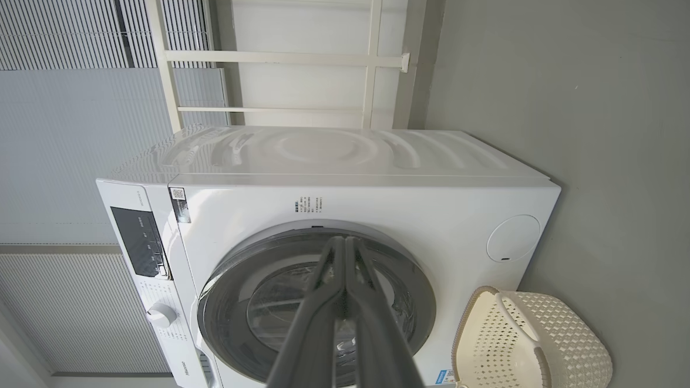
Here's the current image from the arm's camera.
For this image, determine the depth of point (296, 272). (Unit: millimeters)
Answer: 522 mm.
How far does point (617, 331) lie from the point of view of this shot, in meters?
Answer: 0.412 m.
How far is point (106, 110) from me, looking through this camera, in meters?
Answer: 1.077 m.
